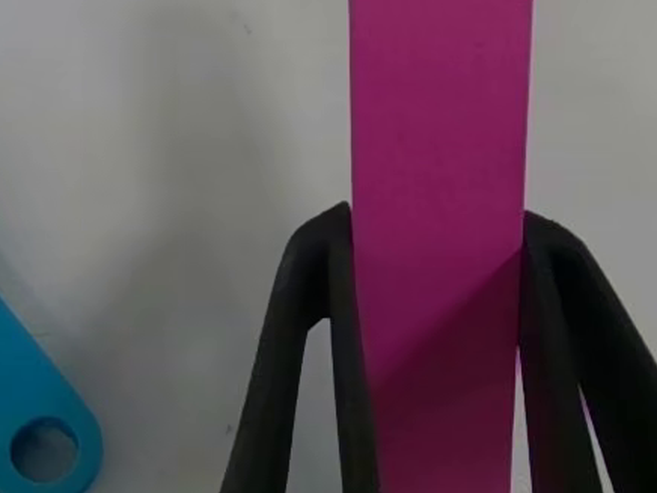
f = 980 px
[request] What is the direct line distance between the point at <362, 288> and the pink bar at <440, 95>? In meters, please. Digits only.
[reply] 0.025
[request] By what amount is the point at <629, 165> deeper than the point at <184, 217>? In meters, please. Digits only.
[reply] 0.027
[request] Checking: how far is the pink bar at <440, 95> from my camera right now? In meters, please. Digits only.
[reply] 0.112
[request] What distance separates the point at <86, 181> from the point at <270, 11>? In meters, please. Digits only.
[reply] 0.050
